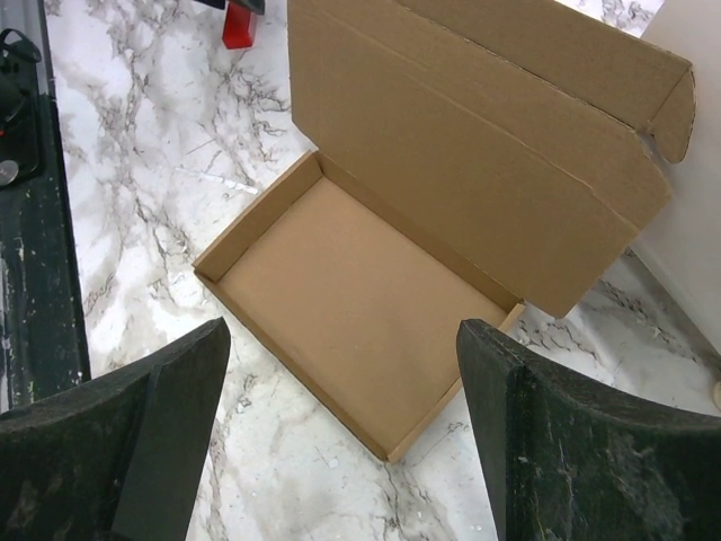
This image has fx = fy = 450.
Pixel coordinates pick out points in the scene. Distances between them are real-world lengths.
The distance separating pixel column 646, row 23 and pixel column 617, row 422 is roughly 0.452 m.
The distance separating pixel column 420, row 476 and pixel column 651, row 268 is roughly 0.186 m.
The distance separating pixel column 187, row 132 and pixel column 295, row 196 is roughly 0.145 m.
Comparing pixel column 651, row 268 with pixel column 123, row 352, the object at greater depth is pixel column 123, row 352.
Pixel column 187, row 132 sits 0.424 m from the camera.
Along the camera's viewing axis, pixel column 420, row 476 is 0.286 m out.
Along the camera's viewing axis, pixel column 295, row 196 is 0.368 m out.
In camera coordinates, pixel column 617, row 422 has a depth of 0.062 m.
